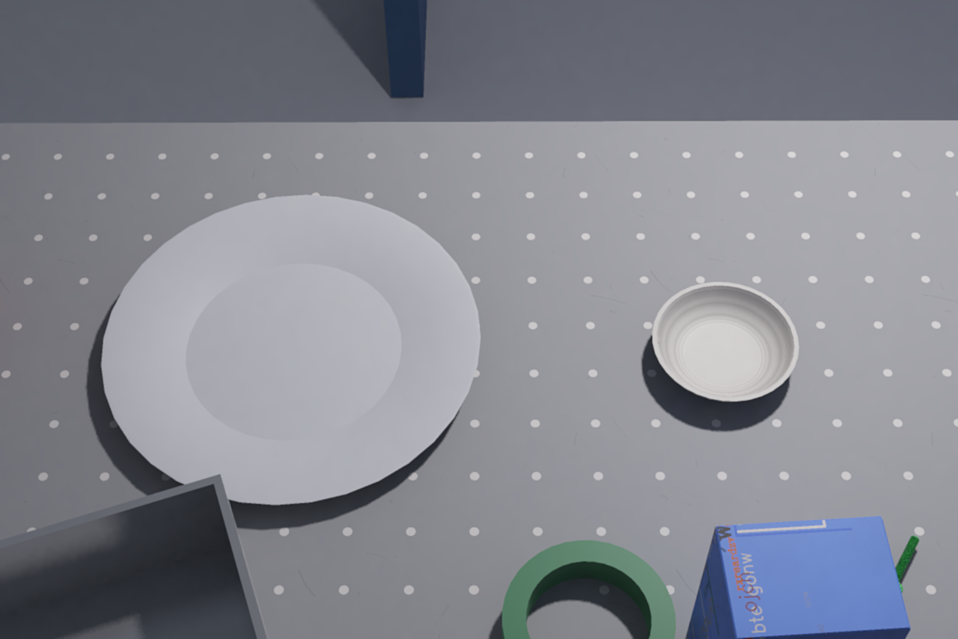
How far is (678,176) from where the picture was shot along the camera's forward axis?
110.5 cm

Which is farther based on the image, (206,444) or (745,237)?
(745,237)

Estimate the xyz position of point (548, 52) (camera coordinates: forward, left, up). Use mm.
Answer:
(2356, -114, 440)

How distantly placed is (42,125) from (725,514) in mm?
620

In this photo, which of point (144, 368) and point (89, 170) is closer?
point (144, 368)

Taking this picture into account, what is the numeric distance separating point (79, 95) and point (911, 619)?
177.5 cm

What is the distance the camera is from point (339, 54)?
92.78 inches

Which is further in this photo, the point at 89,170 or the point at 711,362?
the point at 89,170

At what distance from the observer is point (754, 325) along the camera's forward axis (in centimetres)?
101.2

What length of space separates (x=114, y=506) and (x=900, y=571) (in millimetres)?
486

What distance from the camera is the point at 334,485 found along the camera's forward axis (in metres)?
0.929

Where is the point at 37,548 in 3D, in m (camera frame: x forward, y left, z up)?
(0.845, 0.262, -0.135)

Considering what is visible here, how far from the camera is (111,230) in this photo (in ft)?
3.535

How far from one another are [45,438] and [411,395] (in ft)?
0.821

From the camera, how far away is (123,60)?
2.352 meters

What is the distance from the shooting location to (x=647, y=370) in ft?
3.277

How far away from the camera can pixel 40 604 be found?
0.895 meters
